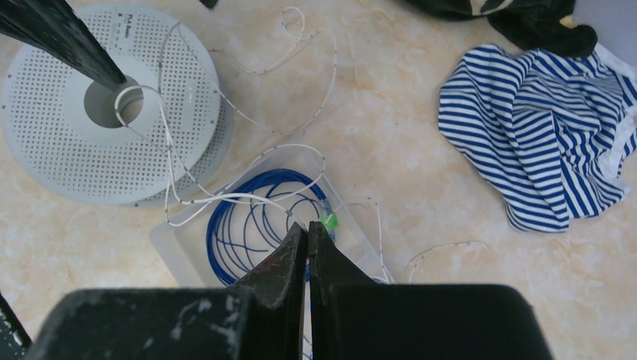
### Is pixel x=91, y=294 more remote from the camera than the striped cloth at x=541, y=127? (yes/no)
No.

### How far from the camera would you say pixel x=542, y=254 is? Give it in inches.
15.0 in from the camera.

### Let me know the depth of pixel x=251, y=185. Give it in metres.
It's roughly 0.362 m from the lens.

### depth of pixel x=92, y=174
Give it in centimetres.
Roughly 29.3 cm.

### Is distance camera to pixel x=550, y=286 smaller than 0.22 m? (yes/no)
No.

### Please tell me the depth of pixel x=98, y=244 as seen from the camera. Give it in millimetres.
350 mm from the camera.

